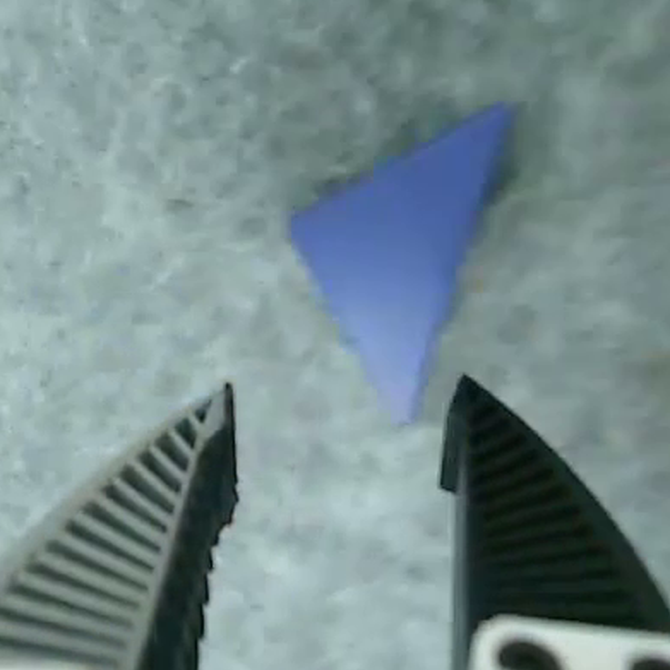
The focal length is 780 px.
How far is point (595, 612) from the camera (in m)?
0.082
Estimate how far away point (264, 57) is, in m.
0.145
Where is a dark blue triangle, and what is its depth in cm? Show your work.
Pixel: (405, 244)
Edge pixels: (303, 209), (461, 266)
Apparent span = sqrt((461 - 303)^2 + (266 - 209)^2) = 168 px
Actual span: about 3.1 cm
Distance = focal length * actual span / apparent span = 780 * 3.1 / 168 = 14.4 cm
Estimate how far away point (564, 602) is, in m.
0.083
